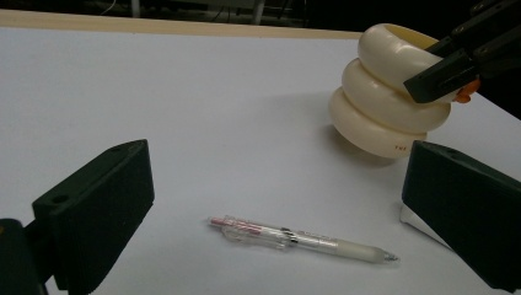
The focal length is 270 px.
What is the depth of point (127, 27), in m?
0.40
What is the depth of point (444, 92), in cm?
19.3
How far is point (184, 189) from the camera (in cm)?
21.0
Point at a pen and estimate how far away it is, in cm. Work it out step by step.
Pixel: (301, 240)
Endpoints: (210, 224), (394, 261)
Size in pixels = sqrt((394 - 210)^2 + (261 - 224)^2) = 188 px
True size ≈ 14.4 cm
Distance from the camera = focal length * true size / size in pixels = 270 * 14.4 / 188 = 20.7 cm
